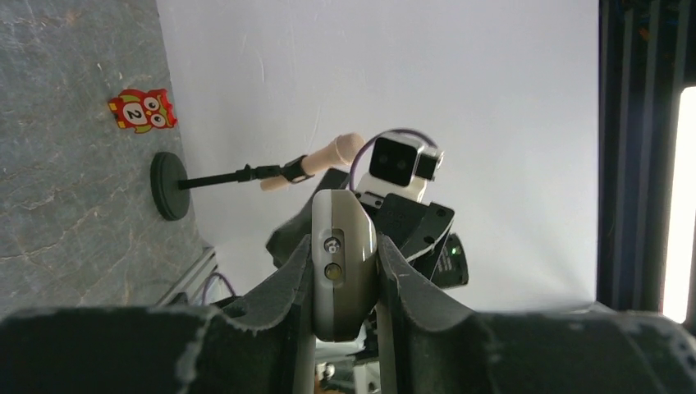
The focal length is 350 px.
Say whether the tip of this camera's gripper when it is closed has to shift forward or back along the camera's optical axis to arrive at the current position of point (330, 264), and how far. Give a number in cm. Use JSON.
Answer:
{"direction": "back", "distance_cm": 4.2}

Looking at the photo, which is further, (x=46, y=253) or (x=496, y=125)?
(x=496, y=125)

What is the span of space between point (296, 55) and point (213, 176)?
32.0 cm

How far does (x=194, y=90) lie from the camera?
0.714 meters

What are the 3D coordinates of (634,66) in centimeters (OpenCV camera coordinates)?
(149.6, -69.7, 185.9)

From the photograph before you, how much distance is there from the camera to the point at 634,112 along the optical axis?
1.892 metres

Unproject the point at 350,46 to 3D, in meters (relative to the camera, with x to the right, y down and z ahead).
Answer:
(-0.007, -0.319, 0.745)

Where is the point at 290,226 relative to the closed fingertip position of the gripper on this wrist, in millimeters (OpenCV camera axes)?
(-39, -1, 82)

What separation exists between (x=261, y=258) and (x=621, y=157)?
2.139 meters

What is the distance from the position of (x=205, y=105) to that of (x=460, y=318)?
76.8cm

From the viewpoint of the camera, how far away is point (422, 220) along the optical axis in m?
0.274

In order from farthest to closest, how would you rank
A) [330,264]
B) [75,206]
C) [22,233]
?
[75,206] → [22,233] → [330,264]

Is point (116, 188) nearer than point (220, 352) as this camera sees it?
No

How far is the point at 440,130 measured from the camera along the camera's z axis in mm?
796

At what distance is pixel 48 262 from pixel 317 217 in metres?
0.340

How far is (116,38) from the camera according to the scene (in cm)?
48.1

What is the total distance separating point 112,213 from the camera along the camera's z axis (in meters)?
0.423

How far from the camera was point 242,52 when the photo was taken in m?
0.724

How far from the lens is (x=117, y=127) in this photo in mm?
459

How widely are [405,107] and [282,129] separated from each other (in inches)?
10.73

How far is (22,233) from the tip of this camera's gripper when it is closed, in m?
0.312

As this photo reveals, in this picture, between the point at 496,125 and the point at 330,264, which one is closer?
the point at 330,264

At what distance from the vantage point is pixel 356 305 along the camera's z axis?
10.6 cm

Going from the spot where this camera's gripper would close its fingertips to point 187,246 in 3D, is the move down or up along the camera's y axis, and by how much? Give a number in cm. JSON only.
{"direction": "down", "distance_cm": 7.1}

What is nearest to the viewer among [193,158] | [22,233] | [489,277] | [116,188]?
[22,233]

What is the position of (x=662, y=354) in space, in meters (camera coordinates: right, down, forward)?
(0.029, 0.015, 0.032)

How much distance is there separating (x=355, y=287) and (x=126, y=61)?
1.829ft
